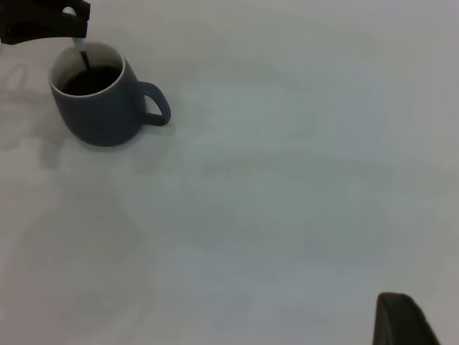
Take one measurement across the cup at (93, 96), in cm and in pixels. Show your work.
Real size ≈ 9.3 cm
Edge pixels: (60, 111), (135, 78)
Size in the image = √((135 - 60)² + (111 - 78)²) = 82 px
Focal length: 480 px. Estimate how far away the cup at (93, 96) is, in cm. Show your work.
Distance from the camera = focal length · real size / size in the image = 480 · 9.3 / 82 = 54.4 cm
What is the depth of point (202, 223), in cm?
53.6
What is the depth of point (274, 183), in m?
0.559
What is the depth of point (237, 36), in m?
0.679
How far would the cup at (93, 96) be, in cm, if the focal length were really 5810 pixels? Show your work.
Distance from the camera = focal length · real size / size in the image = 5810 · 9.3 / 82 = 658.9 cm
